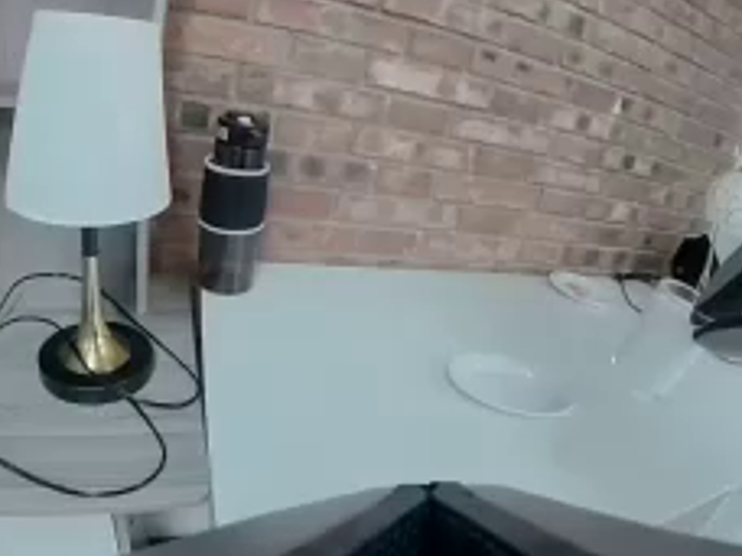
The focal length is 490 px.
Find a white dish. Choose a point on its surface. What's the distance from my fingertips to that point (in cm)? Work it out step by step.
Where the fingertips would meet: pixel (458, 476), depth ≈ 11.0 cm
White dish: pixel (489, 378), depth ≈ 65.2 cm
Ahead = object depth - fingertip depth = 65.2 - 11.0 = 54.2 cm
Right of the fingertips ≈ 8.1 cm
Down from the fingertips ≈ 12.1 cm
Straight-line distance = sqrt(ahead^2 + right^2 + down^2) = sqrt(54.2^2 + 8.1^2 + 12.1^2) = 56.1 cm
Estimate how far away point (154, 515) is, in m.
0.404
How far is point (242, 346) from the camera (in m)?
0.585
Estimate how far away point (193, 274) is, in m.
0.746
